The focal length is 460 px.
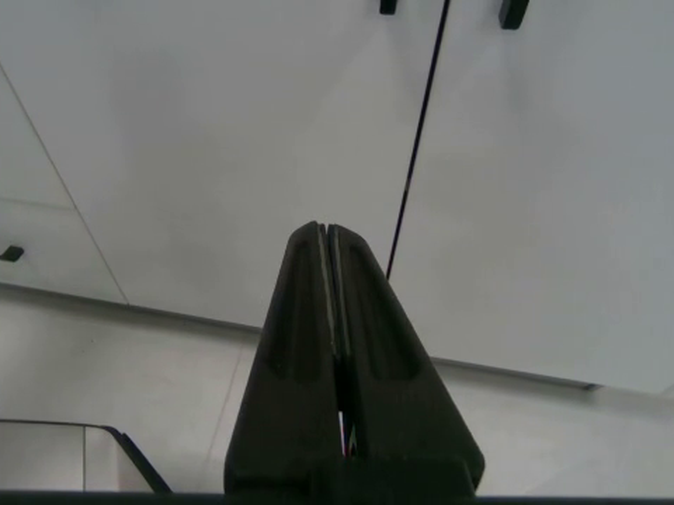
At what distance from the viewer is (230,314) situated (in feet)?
2.288

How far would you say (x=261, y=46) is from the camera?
377mm

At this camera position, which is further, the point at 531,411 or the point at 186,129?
the point at 531,411

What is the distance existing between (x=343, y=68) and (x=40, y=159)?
0.366 metres

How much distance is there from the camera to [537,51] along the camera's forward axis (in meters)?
0.369

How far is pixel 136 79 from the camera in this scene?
0.408m

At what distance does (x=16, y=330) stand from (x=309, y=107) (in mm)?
726

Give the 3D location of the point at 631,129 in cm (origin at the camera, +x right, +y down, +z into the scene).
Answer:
(24.9, -10.5, 41.3)

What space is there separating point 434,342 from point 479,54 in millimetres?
439

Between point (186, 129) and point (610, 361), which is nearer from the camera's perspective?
point (186, 129)

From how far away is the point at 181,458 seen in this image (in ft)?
2.202

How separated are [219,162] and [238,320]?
31.2cm

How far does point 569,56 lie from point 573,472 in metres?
0.625

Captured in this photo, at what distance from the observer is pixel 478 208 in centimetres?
50.3

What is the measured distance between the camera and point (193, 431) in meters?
0.698

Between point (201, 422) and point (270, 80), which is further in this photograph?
point (201, 422)

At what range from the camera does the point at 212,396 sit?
0.738 metres

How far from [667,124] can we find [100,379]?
0.819m

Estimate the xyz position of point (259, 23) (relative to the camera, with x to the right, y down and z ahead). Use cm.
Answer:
(-6.3, -18.5, 36.2)

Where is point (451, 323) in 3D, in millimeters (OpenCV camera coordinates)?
(160, 101, 668)

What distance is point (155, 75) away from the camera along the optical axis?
1.321 ft
